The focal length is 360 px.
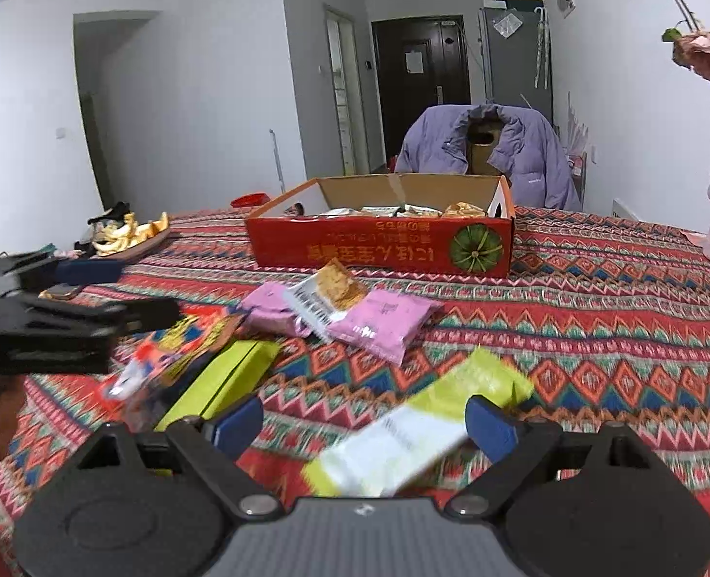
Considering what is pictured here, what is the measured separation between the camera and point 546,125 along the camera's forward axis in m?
0.973

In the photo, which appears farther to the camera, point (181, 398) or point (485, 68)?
point (485, 68)

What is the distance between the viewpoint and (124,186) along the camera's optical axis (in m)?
3.569

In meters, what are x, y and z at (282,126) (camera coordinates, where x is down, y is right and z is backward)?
(-1.321, -0.591, -2.689)

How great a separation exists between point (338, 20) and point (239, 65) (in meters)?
1.554

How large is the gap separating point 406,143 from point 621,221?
35.01 inches

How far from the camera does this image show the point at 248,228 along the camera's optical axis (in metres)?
0.449

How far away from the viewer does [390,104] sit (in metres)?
4.339

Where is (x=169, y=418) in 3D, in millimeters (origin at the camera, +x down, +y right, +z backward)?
(89, -132, -218)

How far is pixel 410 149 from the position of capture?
1.237 meters

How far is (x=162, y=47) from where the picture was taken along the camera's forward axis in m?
2.532

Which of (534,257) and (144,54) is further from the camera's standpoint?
(144,54)

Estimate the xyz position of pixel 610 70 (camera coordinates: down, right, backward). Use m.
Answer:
(-0.959, 1.062, -1.023)

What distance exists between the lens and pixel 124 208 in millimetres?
2090

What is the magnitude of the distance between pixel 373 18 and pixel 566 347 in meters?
5.028

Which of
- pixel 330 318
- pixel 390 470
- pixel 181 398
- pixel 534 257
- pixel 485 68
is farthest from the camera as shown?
pixel 485 68

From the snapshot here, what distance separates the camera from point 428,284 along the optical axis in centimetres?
37.9

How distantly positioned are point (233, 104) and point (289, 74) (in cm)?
58.7

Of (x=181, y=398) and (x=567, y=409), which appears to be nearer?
(x=567, y=409)

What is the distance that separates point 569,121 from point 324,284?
91.07 inches

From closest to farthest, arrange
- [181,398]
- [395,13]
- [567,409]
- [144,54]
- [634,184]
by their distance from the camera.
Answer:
[567,409]
[181,398]
[634,184]
[144,54]
[395,13]

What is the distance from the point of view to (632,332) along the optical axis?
0.258 meters

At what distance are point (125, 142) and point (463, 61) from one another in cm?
413.7
